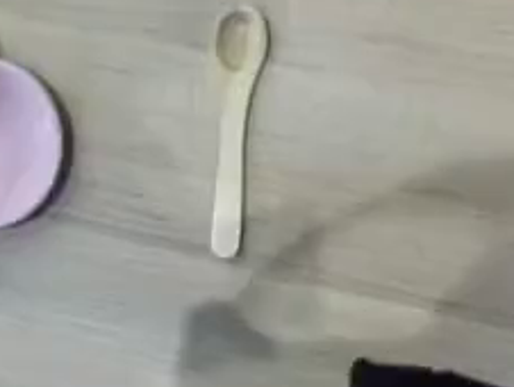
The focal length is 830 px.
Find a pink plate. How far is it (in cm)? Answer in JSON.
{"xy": [19, 140], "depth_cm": 39.2}
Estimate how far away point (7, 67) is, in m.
0.385
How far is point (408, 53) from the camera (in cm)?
35.0
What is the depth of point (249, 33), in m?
0.363
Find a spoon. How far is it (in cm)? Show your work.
Location: (242, 35)
Opposite edges: (238, 254), (241, 8)
Apparent size = sqrt((241 - 238)**2 + (254 - 8)**2) = 246 px
True size ~ 10.7 cm
Distance from the camera = focal length * true size / apparent size = 830 * 10.7 / 246 = 36.1 cm
